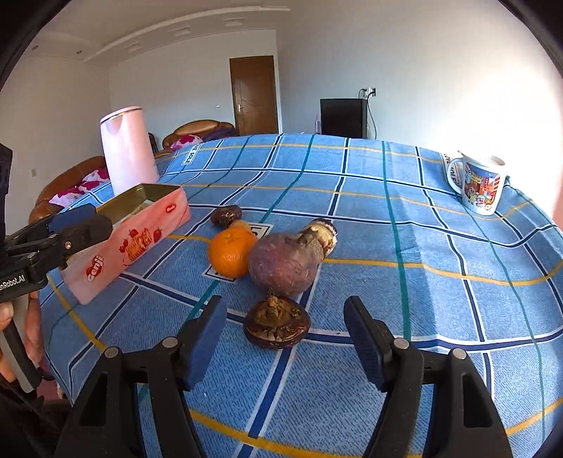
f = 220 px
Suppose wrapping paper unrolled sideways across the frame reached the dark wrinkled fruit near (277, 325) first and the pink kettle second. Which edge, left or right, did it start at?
right
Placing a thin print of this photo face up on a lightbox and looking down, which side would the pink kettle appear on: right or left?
left
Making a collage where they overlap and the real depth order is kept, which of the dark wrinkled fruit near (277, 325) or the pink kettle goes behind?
the pink kettle
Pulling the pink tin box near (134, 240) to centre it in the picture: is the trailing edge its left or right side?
left
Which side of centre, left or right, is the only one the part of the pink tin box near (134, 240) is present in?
left
